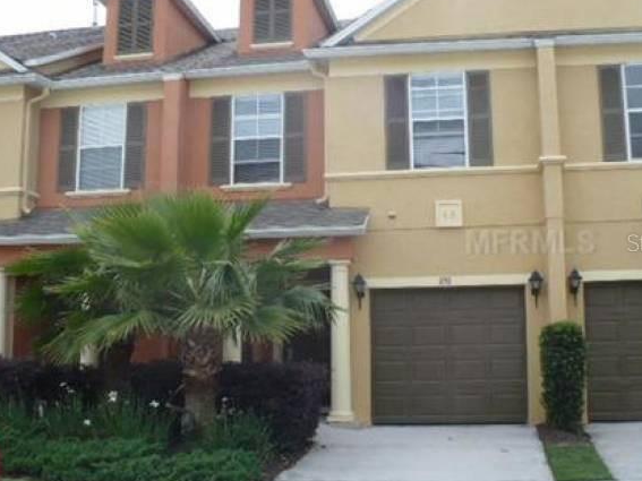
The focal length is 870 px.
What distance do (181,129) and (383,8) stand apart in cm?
424

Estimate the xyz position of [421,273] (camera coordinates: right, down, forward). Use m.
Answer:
(1.66, 0.54, 14.26)

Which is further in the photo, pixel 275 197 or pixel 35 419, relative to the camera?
pixel 275 197

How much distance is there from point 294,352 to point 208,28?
764 centimetres

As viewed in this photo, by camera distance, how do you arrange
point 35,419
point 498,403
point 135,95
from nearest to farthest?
point 35,419, point 498,403, point 135,95

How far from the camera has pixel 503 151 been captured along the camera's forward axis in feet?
47.4

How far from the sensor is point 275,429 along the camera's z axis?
1116cm

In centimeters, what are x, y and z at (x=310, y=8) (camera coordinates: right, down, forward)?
(-20, -454, 1700)

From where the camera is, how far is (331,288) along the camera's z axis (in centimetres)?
1397

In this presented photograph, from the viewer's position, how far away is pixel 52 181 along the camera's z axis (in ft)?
54.4

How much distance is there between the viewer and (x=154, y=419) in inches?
425

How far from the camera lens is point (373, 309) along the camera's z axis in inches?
563

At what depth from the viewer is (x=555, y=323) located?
12878 millimetres

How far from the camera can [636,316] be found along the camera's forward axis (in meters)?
13.9

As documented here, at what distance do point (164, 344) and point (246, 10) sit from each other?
668 cm

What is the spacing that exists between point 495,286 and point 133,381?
600 cm

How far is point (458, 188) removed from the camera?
47.3ft

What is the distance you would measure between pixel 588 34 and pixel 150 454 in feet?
31.9

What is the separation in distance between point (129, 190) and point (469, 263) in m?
6.40

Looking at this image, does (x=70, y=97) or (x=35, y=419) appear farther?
(x=70, y=97)

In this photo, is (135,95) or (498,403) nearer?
(498,403)

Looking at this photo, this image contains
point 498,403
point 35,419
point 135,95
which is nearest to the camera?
point 35,419

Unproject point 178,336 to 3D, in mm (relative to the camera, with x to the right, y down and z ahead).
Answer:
(-1675, 1131, 10226)
